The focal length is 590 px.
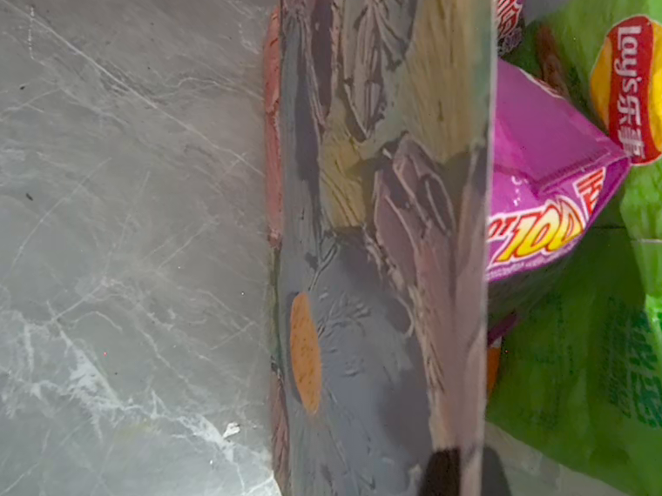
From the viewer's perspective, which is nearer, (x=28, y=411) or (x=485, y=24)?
(x=485, y=24)

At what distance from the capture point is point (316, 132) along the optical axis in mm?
156

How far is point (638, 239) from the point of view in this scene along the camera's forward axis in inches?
6.56

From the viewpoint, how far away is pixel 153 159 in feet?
1.04

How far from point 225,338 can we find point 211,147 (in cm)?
9.1

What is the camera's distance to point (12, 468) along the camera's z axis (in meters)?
0.31

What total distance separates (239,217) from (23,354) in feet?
0.35

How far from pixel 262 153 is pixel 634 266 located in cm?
20.8

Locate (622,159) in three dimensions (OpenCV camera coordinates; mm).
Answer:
(86, -24, 159)

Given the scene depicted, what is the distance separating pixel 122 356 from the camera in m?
0.32

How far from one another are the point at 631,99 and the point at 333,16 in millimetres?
92

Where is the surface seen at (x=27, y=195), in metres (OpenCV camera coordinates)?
(-0.135, -0.026, 0.309)

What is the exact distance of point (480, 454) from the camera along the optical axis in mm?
84

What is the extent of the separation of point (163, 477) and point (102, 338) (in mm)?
69

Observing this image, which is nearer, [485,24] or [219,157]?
[485,24]

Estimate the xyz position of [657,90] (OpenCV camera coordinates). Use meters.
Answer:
(0.093, -0.041, 0.149)

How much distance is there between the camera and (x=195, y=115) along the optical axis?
12.57 inches

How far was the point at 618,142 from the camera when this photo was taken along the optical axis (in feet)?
0.53

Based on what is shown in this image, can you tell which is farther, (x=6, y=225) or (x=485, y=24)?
(x=6, y=225)

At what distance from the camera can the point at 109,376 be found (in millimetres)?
318
